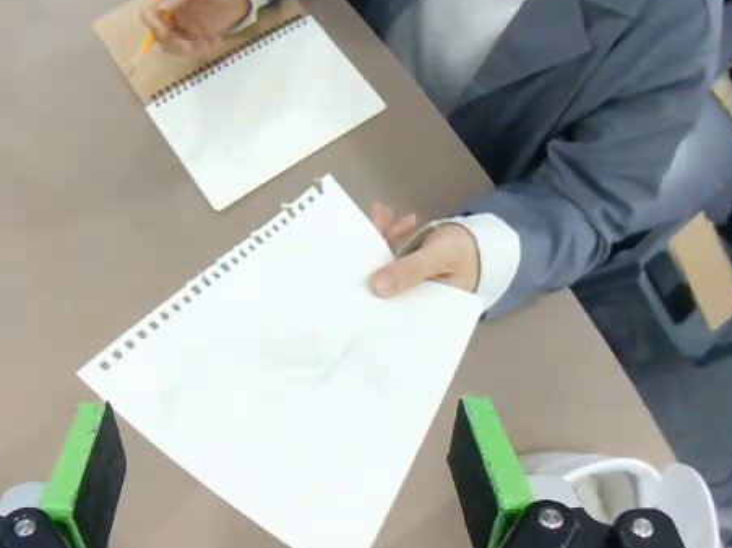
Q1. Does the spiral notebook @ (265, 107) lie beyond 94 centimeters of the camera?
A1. nope

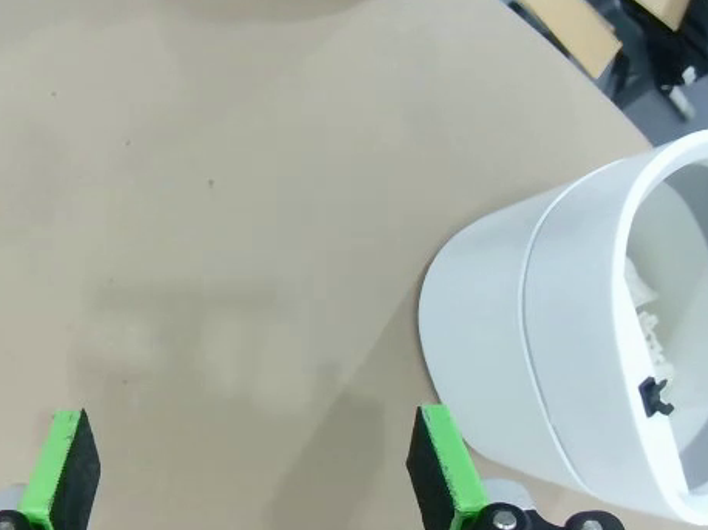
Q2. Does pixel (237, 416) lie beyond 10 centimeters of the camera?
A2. yep

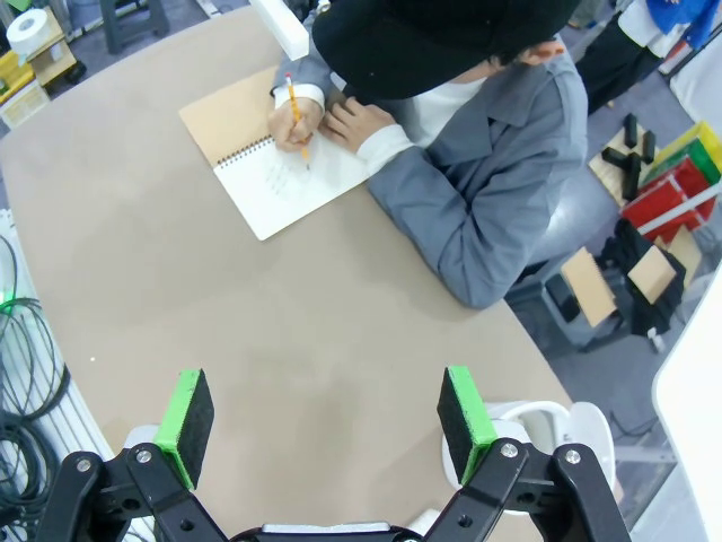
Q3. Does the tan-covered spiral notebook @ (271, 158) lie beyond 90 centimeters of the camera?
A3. nope

